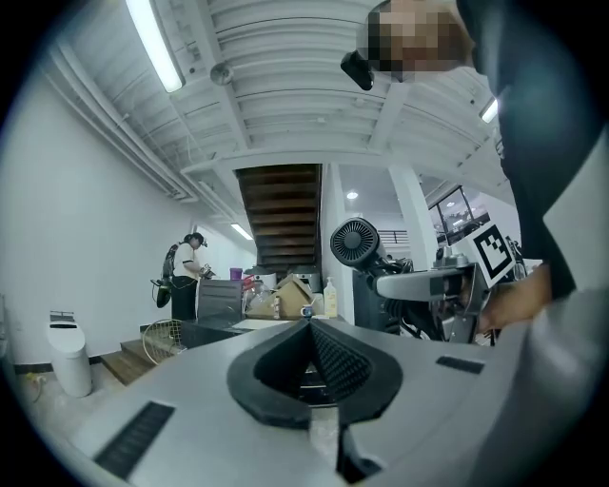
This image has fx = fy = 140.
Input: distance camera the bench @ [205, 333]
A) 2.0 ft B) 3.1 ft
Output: A) 2.0 ft
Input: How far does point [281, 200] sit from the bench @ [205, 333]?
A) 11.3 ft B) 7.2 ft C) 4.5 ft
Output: B) 7.2 ft
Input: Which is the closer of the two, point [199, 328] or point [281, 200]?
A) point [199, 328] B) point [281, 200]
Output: A) point [199, 328]
